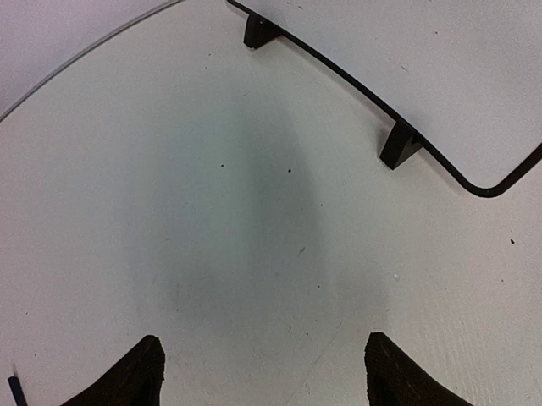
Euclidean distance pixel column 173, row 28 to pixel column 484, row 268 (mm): 378
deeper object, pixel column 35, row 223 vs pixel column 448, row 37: pixel column 35, row 223
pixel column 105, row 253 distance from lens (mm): 215
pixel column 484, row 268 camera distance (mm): 147
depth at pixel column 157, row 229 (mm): 209
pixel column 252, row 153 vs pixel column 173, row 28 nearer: pixel column 252, row 153
